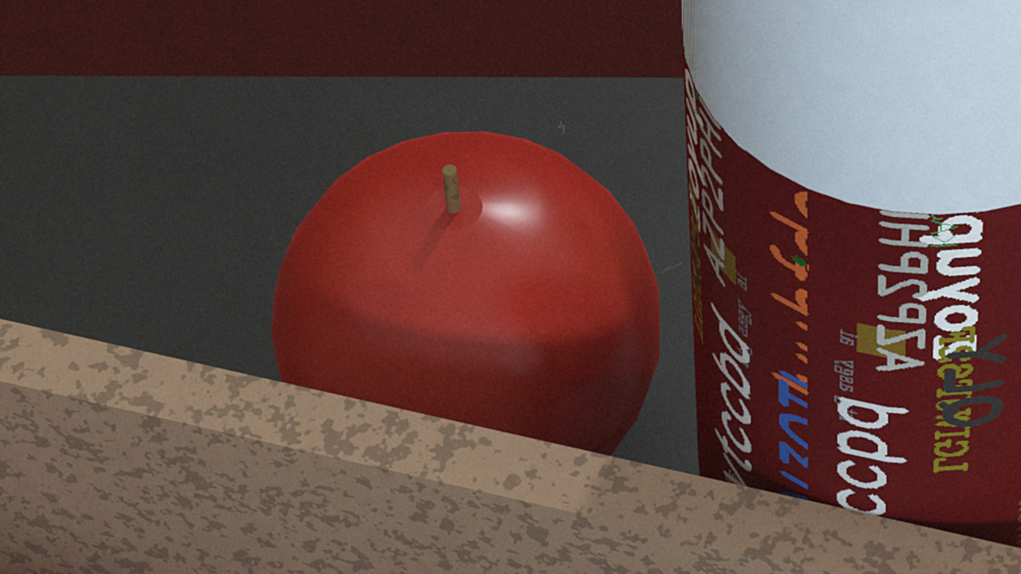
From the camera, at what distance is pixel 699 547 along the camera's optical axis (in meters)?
0.612

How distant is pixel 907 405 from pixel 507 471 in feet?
0.233

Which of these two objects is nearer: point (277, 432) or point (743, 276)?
point (743, 276)

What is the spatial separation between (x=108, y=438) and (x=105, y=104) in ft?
0.500

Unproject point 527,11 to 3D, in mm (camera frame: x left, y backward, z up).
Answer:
(-5, -1151, 83)

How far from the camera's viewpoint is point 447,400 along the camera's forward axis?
664 mm

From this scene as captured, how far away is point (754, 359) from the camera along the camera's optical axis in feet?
1.971

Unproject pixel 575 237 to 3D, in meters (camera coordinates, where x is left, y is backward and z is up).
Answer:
(-0.011, -0.672, 0.009)

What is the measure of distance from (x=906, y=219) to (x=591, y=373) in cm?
12.6

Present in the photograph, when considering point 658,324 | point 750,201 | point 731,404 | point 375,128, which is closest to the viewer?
point 750,201

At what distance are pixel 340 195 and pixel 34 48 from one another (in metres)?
0.511

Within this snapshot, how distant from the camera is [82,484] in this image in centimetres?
65.7

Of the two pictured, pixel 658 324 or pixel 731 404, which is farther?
pixel 658 324

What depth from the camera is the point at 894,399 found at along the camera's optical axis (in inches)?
23.17

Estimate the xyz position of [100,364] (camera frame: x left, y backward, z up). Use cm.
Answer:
(6.9, -64.2, -1.3)

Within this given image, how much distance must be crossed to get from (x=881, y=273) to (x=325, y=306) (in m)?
0.138

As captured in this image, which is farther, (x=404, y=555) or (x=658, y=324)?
(x=658, y=324)

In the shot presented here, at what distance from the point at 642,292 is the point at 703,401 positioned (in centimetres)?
5.1

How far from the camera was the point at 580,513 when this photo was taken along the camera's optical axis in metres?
0.616

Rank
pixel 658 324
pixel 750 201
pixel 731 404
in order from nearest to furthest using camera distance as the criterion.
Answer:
1. pixel 750 201
2. pixel 731 404
3. pixel 658 324

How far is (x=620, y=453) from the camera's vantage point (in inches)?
28.22

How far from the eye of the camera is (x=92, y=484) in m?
0.656

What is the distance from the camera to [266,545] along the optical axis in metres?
0.654
